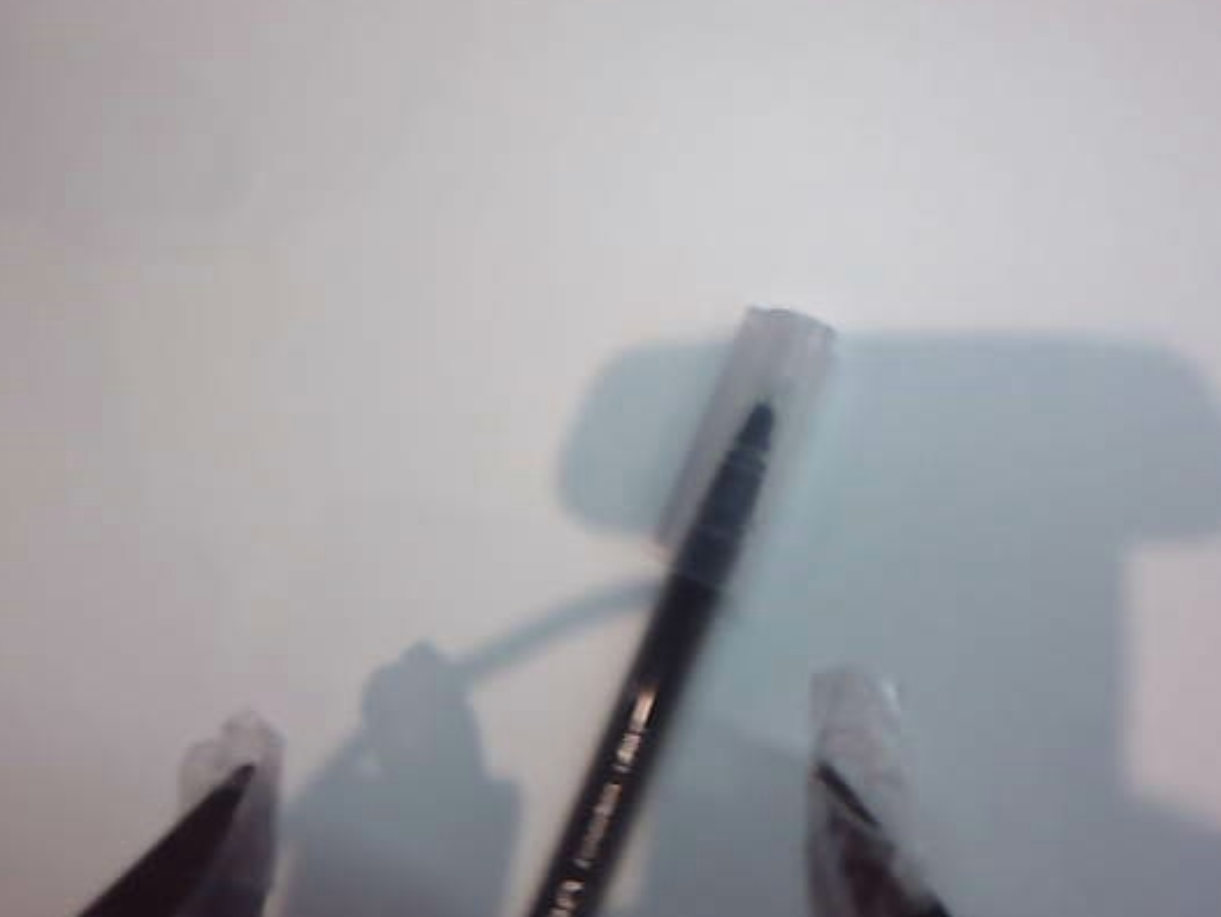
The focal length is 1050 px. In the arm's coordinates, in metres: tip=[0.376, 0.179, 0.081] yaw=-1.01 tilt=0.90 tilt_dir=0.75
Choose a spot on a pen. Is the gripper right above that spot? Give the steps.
Pen: pixel (681, 611)
Spot straight below the gripper: (642, 770)
Gap right in the picture ≈ 0.006 m
Gap up in the picture ≈ 0.019 m
Picture right, in the arm's axes = (cos(yaw), sin(yaw)) = (cos(-1.01), sin(-1.01)) = (0.532, -0.847)
Picture up, in the arm's axes = (-sin(yaw), cos(yaw)) = (0.847, 0.532)
Move = gap right * picture right + gap up * picture up = 0.006 * (0.532, -0.847) + 0.019 * (0.847, 0.532) = (0.019, 0.005) m
Goal = tip + move = (0.376, 0.179) + (0.019, 0.005) = (0.395, 0.184) m
Length of the move = sqrt(0.019^2 + 0.005^2) = 0.01965 m
Lined up (within 0.02 m)? 0.01965 < 0.02, so yes
